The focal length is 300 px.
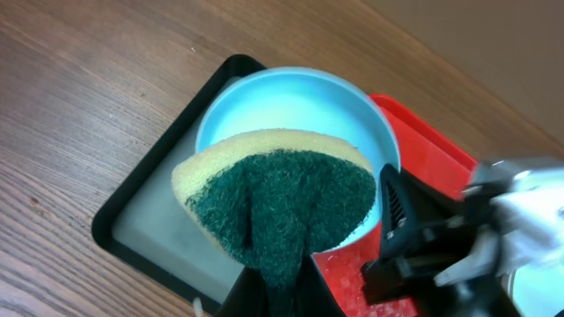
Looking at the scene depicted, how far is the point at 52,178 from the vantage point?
309 mm

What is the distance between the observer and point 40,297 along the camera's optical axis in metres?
0.28

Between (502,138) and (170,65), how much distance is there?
583 millimetres

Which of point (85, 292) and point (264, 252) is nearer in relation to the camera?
point (264, 252)

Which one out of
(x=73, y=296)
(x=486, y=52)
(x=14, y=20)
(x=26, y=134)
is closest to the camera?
(x=73, y=296)

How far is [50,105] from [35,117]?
0.02 meters

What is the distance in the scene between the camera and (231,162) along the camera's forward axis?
0.07 m

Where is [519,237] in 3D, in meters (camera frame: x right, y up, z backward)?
(0.120, -0.040, -0.147)

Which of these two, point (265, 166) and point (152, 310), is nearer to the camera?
point (265, 166)

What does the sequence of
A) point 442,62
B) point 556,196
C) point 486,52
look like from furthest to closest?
point 442,62 → point 486,52 → point 556,196

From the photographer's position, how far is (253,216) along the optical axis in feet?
0.26

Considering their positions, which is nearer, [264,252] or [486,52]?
[264,252]

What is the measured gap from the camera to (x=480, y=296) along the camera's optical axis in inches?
6.61

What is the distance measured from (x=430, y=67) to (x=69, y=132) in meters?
0.56

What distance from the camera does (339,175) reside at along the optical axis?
7.8 cm

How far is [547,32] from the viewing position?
1.410 feet

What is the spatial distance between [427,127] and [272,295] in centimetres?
45.9

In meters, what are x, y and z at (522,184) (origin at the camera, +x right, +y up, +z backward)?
(0.114, -0.012, -0.137)

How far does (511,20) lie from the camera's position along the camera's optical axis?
43.7cm

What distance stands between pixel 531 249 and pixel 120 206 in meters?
0.34

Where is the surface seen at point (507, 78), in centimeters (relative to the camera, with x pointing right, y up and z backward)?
(40.2, 14.3, -51.6)

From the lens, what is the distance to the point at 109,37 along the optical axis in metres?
0.37

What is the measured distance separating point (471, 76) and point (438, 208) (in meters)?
0.46
